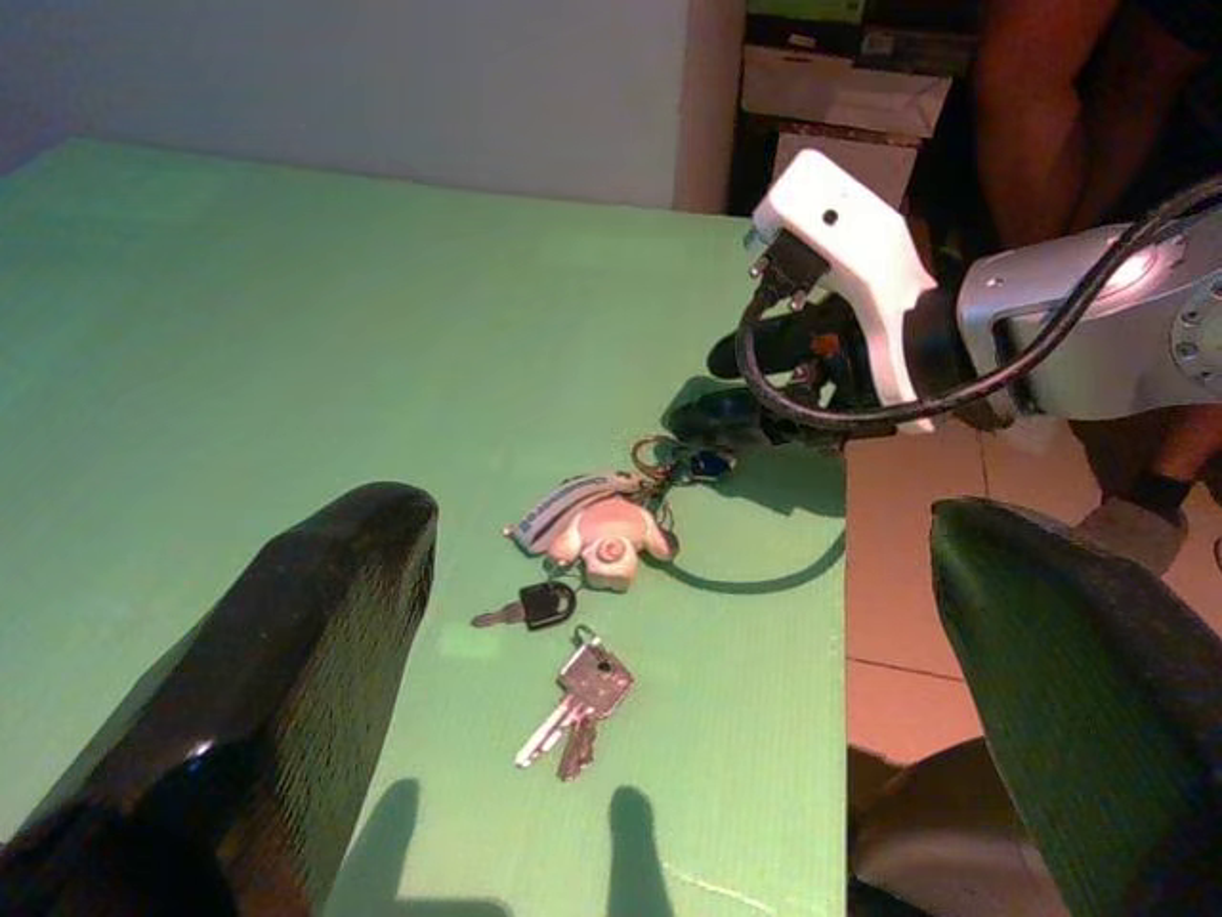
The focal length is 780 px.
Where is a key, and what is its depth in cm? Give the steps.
Position in the image: (545, 602)
Opposite edges: (479, 626), (573, 594)
Size in pixels = √((573 - 479)² + (626 - 594)²) = 99 px
Real size ≈ 3.9 cm
Distance from the camera = focal length · real size / size in pixels = 780 · 3.9 / 99 = 30.7 cm
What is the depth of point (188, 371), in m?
0.394
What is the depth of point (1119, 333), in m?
0.245
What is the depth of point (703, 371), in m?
0.419
